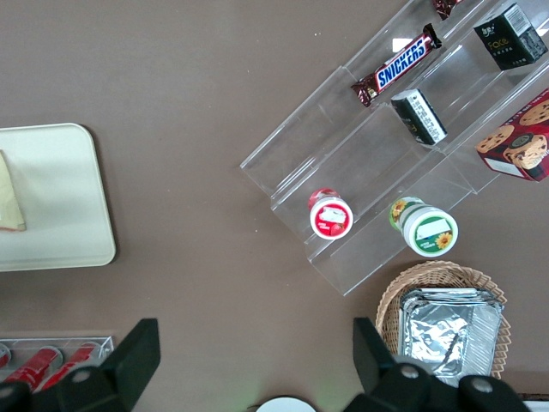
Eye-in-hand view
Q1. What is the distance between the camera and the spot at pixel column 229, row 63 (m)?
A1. 0.539 m

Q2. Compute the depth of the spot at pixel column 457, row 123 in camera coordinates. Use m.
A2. 0.537 m

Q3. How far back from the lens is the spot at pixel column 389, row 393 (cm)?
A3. 9.1 cm

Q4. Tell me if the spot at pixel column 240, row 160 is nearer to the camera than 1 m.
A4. yes

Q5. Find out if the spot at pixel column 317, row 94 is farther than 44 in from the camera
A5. no

